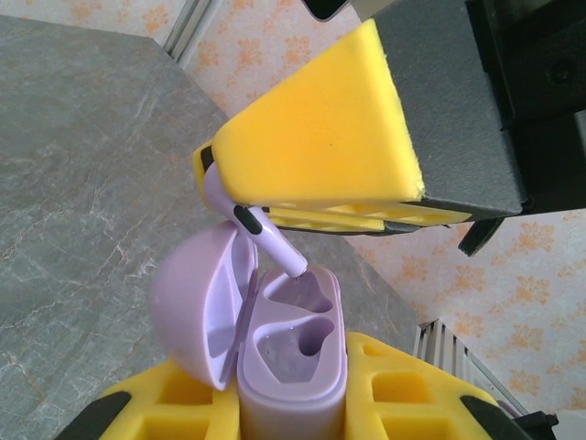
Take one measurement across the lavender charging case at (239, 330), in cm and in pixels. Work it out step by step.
Physical size ~ 3.7 cm
Edge pixels: (156, 330), (343, 330)
Size in the image = 343 - 156 = 187 px
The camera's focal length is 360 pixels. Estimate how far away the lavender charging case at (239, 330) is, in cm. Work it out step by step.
Depth = focal length * physical size / size in the image = 360 * 3.7 / 187 = 7.1 cm
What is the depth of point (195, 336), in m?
0.057
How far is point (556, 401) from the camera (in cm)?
63.7
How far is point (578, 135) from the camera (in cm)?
8.7
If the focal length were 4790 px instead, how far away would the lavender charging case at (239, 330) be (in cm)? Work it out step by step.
Depth = focal length * physical size / size in the image = 4790 * 3.7 / 187 = 94.8 cm
